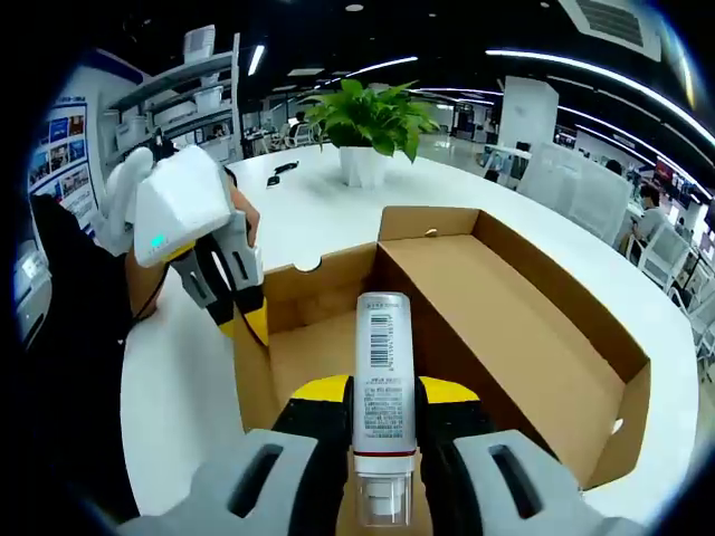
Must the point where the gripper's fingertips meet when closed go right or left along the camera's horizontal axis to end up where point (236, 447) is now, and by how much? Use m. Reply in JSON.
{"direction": "left", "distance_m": 0.053}

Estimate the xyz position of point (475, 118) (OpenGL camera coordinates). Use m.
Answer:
(2.422, 3.696, -4.398)

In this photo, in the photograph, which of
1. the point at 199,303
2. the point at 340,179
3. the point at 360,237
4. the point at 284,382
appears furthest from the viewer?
the point at 340,179

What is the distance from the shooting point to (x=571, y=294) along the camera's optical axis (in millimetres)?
188

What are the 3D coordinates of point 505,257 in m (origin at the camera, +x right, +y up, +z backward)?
(0.166, 0.019, -0.266)

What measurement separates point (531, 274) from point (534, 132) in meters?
5.24

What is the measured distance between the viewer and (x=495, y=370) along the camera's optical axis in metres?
0.14

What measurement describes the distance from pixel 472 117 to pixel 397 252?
6083mm

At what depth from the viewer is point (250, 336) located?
0.20m

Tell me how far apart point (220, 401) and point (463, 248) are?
1.115 ft

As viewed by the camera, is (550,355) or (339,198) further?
(339,198)

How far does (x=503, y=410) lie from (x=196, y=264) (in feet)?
0.84

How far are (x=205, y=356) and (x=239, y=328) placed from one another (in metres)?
0.14

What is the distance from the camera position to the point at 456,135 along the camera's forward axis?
15.958ft

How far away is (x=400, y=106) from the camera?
516 millimetres

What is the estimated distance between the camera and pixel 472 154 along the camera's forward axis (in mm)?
4212

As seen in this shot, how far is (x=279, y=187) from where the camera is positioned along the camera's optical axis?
0.72m

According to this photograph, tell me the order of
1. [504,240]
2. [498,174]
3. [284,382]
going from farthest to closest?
[498,174]
[504,240]
[284,382]

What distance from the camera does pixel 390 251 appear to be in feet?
0.78

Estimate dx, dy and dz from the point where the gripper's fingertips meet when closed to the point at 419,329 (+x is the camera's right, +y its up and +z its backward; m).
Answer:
(0.030, 0.003, -0.081)

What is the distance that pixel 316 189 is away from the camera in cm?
67.5

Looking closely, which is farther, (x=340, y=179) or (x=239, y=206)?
(x=340, y=179)

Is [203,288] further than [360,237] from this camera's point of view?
No

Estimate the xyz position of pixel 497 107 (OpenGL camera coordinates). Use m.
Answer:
(2.845, 3.812, -3.890)

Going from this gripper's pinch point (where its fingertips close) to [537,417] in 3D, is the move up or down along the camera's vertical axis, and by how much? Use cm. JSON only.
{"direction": "down", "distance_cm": 4.1}

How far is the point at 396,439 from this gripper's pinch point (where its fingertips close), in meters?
0.05

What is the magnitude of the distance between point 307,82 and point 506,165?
5.06 m
